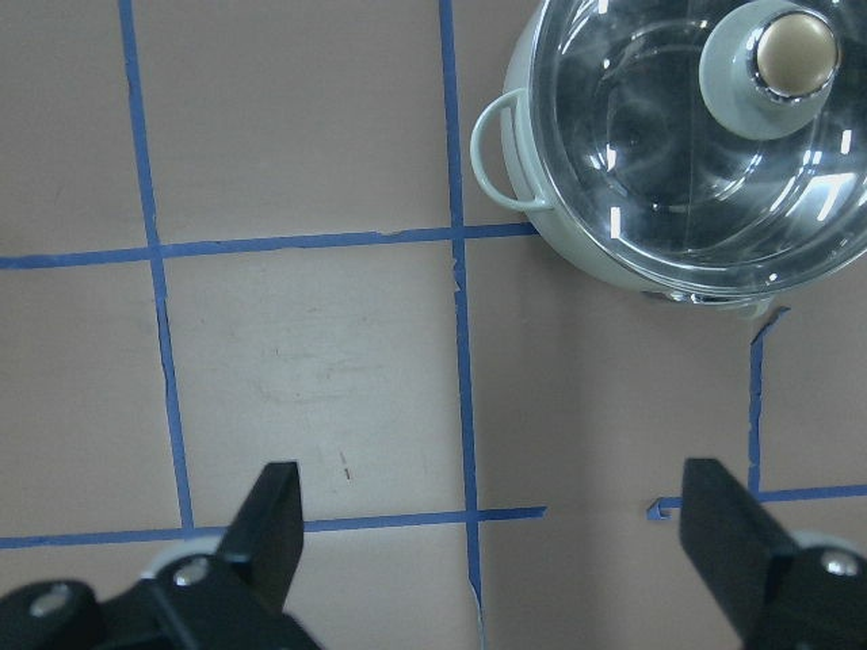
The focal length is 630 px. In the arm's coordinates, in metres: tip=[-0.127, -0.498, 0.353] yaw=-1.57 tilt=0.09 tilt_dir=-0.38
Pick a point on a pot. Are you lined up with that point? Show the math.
Pot: pixel (684, 149)
Spot straight below the gripper: (454, 318)
Gap right in the picture ≈ 0.160 m
Gap up in the picture ≈ 0.122 m
Picture right, in the arm's axes = (cos(yaw), sin(yaw)) = (cos(-1.57), sin(-1.57)) = (0.001, -1.000)
Picture up, in the arm's axes = (-sin(yaw), cos(yaw)) = (1.000, 0.001)
Move = gap right * picture right + gap up * picture up = 0.160 * (0.001, -1.000) + 0.122 * (1.000, 0.001) = (0.122, -0.160) m
Goal = tip + move = (-0.127, -0.498) + (0.122, -0.160) = (-0.005, -0.658) m
Length of the move = sqrt(0.122^2 + (-0.160)^2) = 0.201 m
Lined up (within 0.02 m)? 0.201 >= 0.02, so no
